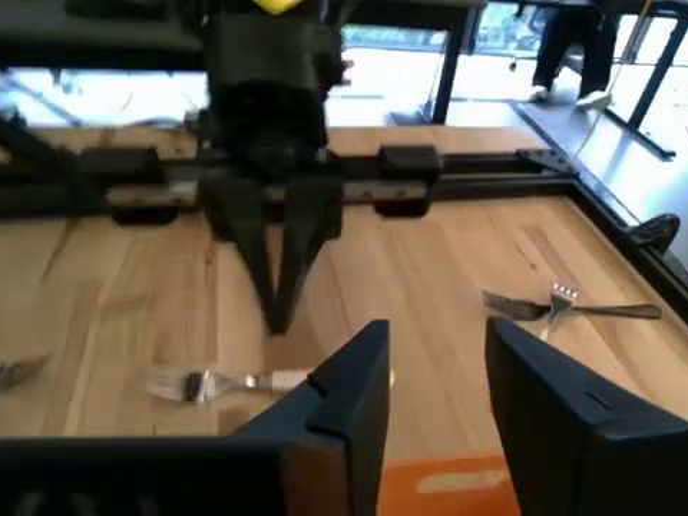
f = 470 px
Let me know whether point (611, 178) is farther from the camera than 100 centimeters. Yes.
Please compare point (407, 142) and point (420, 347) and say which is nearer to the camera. point (420, 347)
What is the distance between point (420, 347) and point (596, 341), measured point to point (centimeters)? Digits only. 15.5
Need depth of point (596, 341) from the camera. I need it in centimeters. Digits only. 37.4
